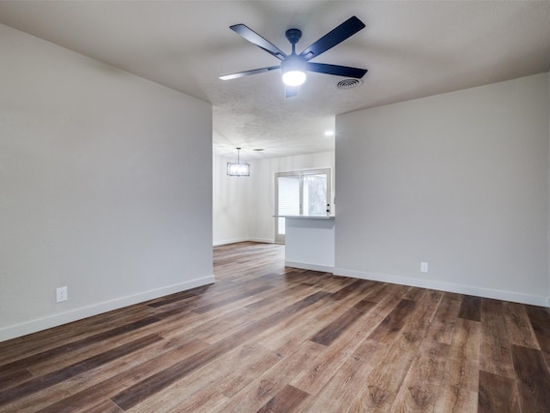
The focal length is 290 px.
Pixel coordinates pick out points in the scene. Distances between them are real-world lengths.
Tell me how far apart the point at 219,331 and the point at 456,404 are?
1.74m

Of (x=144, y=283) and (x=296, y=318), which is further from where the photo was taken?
(x=144, y=283)

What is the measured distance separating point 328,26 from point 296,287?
292 cm

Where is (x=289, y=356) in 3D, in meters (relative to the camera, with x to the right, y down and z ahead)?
(0.10, 1.07, 2.05)

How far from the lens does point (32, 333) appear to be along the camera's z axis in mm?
2449

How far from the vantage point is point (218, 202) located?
26.7 ft

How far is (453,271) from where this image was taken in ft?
11.5

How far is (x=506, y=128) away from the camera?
321 centimetres

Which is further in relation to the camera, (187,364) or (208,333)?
(208,333)

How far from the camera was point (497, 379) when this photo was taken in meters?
1.76

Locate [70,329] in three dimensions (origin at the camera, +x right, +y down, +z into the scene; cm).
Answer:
(-178, 107, 254)

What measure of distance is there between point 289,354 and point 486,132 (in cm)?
330

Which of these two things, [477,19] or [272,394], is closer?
[272,394]

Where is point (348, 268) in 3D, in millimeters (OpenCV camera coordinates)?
(1114, 937, 4335)

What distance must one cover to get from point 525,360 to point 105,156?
3924 millimetres

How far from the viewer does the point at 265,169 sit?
28.4 ft

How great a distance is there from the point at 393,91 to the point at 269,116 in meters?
1.84

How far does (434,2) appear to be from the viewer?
199cm

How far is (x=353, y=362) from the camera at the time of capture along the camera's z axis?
198 centimetres

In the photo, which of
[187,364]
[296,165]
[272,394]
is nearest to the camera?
[272,394]

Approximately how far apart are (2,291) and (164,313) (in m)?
1.27

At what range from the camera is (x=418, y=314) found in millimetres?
2809

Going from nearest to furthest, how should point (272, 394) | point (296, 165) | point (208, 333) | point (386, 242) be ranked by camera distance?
point (272, 394) < point (208, 333) < point (386, 242) < point (296, 165)
